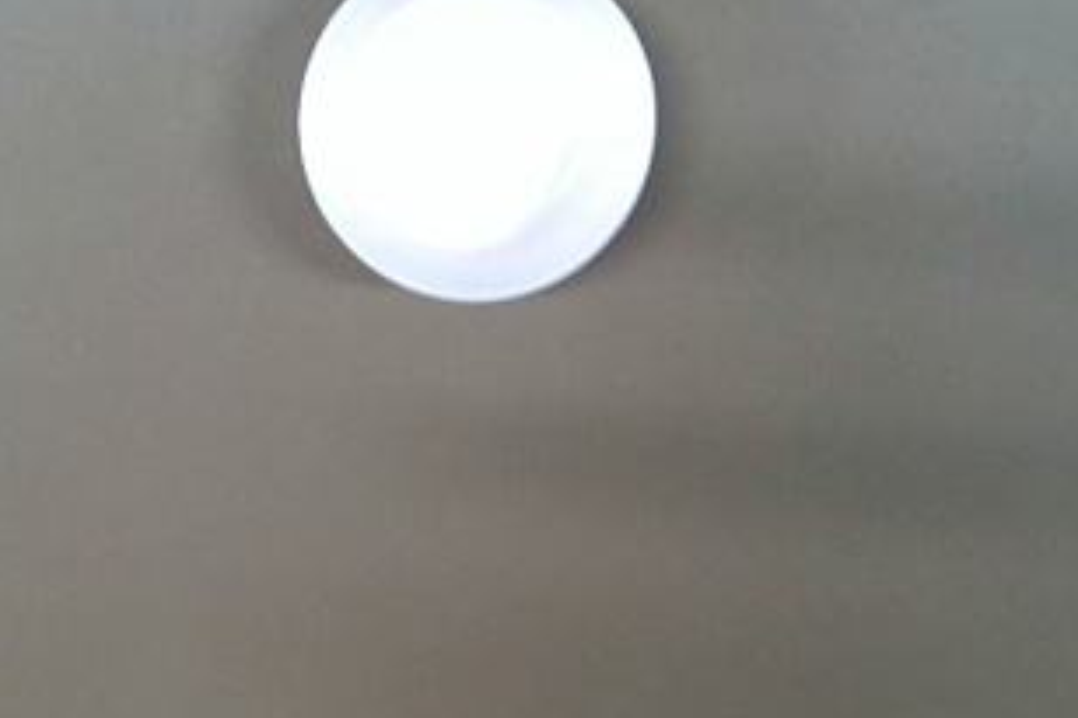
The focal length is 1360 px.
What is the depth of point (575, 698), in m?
0.549
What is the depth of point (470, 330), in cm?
51.5
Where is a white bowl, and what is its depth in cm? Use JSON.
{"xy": [477, 89], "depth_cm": 48.5}
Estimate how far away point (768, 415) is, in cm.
52.0
